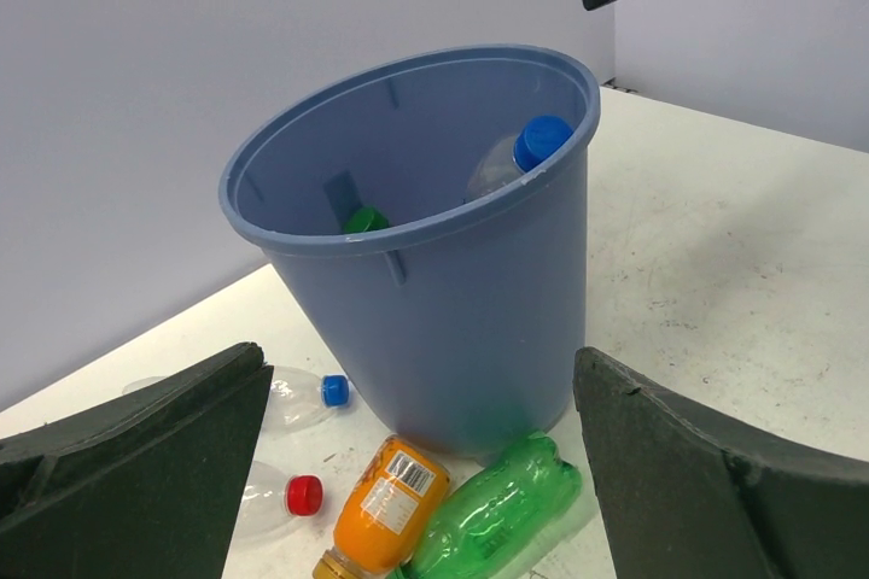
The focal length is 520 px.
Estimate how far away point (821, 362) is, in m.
0.443
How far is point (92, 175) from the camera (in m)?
0.589
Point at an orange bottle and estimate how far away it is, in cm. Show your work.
Position in the image: (401, 489)
Edges: (346, 502), (415, 543)
Apparent span = sqrt((415 - 346)^2 + (543 - 502)^2) = 80 px
True span ≈ 5.9 cm
Distance from the camera = focal length * true span / apparent span = 520 * 5.9 / 80 = 38.4 cm
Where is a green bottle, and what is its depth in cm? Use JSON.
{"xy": [518, 495], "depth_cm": 37.5}
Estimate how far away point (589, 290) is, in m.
0.570
